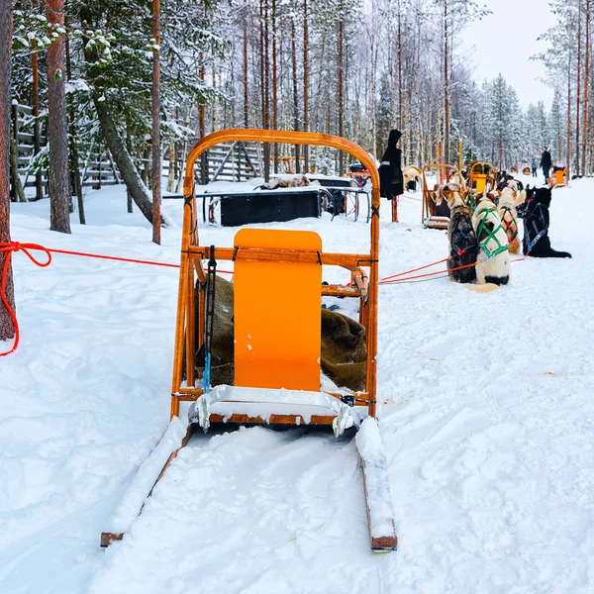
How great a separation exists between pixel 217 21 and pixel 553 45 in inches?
1066

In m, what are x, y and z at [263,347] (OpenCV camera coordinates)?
(-0.17, 0.26, 2.88)

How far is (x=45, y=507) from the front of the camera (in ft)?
7.29

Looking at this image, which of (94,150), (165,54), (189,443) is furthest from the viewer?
(94,150)

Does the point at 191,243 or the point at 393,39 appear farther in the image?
the point at 393,39

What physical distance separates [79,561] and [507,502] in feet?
5.10

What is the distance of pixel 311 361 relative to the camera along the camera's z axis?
2898 millimetres

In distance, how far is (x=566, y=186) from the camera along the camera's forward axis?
25.5 m

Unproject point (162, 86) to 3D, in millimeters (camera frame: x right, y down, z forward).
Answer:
(-2486, -3899, 10680)

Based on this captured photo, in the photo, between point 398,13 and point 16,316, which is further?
point 398,13

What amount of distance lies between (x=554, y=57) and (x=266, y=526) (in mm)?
35896

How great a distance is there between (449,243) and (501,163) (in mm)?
53333

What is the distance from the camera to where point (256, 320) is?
2863 mm

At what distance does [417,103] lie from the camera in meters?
32.8

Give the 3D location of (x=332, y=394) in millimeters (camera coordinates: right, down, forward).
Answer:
(171, 476, 2811)

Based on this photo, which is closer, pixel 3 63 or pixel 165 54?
pixel 3 63

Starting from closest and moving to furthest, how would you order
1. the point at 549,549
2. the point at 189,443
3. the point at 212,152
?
the point at 549,549 → the point at 189,443 → the point at 212,152

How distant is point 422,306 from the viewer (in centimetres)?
591

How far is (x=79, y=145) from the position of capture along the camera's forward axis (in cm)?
1176

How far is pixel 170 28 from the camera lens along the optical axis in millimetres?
10414

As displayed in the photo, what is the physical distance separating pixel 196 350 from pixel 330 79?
3232cm

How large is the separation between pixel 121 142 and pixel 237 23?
14.2 metres

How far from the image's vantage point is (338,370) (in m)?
3.37
